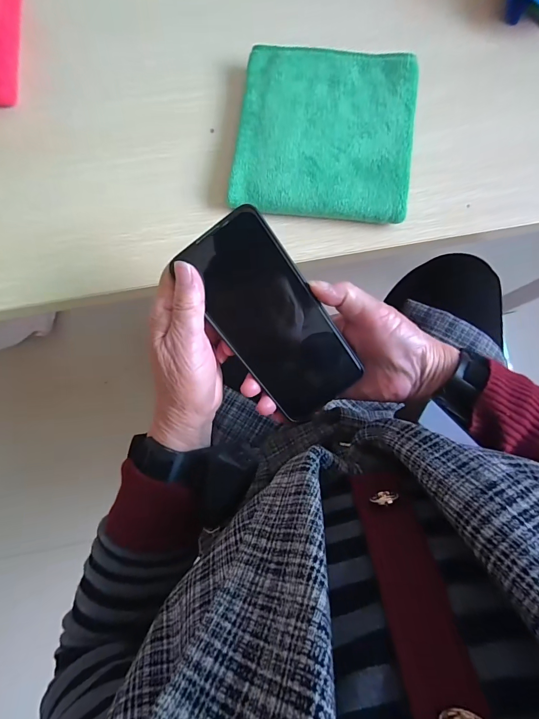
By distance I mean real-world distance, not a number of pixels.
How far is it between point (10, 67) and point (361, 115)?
0.37 meters

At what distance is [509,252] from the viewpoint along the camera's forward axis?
1037 mm

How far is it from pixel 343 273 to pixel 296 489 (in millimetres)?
762

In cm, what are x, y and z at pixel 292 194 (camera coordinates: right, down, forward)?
(2.2, -15.6, 33.5)

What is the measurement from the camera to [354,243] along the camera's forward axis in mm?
352

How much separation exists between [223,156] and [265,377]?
0.858 ft

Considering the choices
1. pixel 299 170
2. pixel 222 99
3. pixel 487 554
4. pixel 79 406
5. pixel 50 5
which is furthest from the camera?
pixel 79 406

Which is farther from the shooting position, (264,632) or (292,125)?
(292,125)

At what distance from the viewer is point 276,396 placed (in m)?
0.48

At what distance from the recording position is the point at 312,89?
353 millimetres

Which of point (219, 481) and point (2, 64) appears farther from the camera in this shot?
point (2, 64)

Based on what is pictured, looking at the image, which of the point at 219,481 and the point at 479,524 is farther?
the point at 219,481

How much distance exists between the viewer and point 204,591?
18.1cm

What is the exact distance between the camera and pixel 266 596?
0.16 metres

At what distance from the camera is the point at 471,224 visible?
35.7 cm

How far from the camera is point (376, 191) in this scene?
334mm

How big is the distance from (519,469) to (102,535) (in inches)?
11.16

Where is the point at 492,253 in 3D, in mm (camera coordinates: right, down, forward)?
(672, -320, 1070)

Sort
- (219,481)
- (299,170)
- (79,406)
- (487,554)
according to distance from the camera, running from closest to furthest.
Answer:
(487,554), (219,481), (299,170), (79,406)

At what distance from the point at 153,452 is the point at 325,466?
12.5 cm

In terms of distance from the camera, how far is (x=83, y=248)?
0.36 metres

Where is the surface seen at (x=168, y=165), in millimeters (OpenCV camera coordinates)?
(-105, -201, 368)

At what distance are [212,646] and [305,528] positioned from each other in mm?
61
